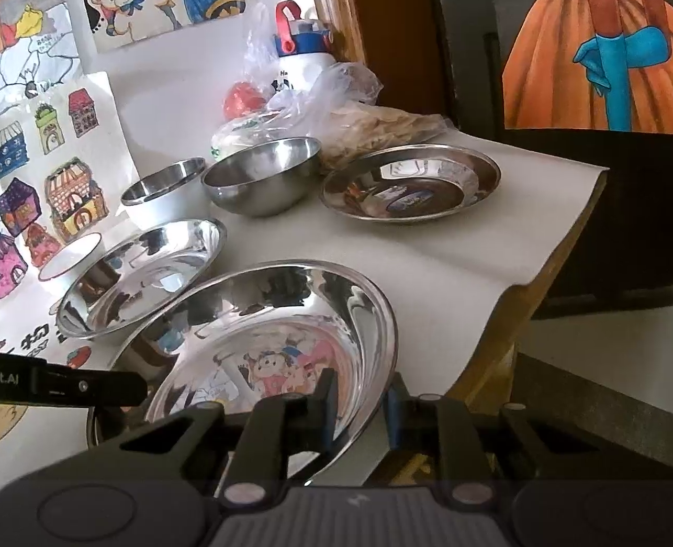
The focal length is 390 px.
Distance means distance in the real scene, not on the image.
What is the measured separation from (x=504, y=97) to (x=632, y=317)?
75.0cm

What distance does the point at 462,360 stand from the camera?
0.182m

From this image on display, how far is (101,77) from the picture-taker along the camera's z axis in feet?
1.314

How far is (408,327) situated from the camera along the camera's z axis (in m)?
0.211

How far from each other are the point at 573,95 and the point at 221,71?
0.688 meters

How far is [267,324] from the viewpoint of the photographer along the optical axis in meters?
0.211

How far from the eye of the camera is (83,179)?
44.1 cm

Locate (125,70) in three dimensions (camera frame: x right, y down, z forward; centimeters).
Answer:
(-30.0, -28.6, 43.3)

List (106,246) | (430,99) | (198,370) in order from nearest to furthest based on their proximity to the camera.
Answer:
(198,370) < (106,246) < (430,99)

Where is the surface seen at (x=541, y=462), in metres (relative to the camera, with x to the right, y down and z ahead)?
(0.037, 0.035, 0.058)

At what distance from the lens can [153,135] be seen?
19.65 inches

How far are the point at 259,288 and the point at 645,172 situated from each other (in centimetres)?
94.5

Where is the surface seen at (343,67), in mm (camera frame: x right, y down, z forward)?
(6, -271, 460)

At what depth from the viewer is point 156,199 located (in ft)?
1.155

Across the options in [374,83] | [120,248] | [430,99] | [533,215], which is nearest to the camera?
[533,215]

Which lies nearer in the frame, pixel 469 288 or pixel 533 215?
pixel 469 288

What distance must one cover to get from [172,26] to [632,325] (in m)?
1.284

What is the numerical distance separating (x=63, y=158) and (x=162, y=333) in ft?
1.283

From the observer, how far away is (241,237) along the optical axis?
354 millimetres

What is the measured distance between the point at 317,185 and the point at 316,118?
9.4 centimetres

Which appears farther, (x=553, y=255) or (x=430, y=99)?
(x=430, y=99)

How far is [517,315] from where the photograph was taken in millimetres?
205
